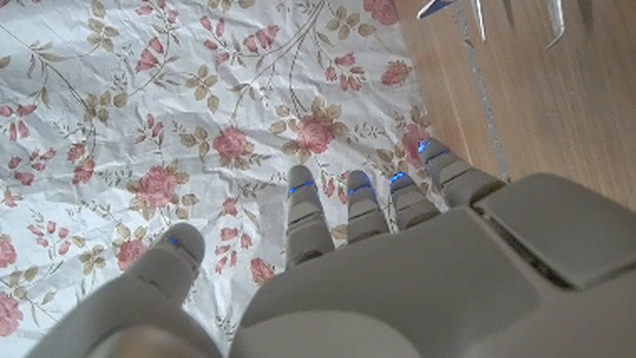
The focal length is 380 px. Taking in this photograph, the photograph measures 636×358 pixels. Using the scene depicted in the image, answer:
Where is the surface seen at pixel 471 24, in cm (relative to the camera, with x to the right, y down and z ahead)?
(11.6, -10.7, 26.5)

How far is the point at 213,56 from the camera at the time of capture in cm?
56.1

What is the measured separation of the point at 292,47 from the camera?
543 millimetres

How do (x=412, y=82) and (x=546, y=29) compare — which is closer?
(x=546, y=29)

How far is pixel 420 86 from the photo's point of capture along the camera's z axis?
1.692 feet

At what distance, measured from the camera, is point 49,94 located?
23.38 inches

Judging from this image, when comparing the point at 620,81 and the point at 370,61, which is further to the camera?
the point at 370,61

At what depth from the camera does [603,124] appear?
153 millimetres

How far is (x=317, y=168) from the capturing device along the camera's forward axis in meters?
0.542

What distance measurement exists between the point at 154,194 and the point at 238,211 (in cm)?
12.2

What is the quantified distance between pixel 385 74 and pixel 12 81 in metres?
0.563

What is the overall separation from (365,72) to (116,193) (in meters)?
0.392

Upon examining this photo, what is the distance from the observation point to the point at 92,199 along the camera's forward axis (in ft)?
1.888

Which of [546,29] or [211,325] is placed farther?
[211,325]

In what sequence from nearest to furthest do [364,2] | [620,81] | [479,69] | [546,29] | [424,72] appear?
1. [620,81]
2. [546,29]
3. [479,69]
4. [424,72]
5. [364,2]

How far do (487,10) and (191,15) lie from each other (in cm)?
45.9

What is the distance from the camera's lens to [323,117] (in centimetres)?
54.1

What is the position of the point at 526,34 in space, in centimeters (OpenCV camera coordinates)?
(11.5, -7.3, 19.1)

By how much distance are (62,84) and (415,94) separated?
1.736ft

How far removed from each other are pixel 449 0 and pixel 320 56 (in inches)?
13.89

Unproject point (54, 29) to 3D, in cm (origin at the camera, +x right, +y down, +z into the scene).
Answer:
(-39.2, -20.9, 58.9)

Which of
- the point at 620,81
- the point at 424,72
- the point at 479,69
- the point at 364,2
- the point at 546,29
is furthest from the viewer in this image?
the point at 364,2

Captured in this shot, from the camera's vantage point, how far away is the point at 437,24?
0.349 metres
